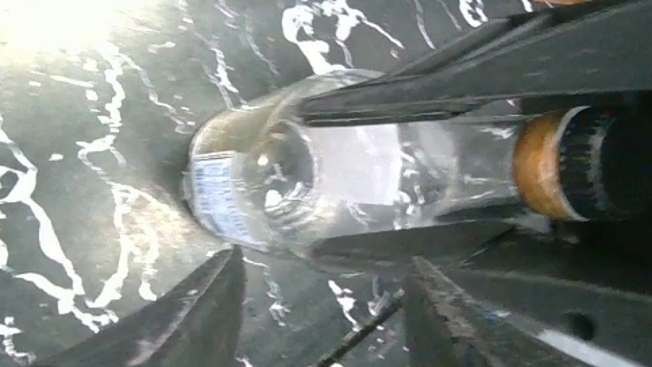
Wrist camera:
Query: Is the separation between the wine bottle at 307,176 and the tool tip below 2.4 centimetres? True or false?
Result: false
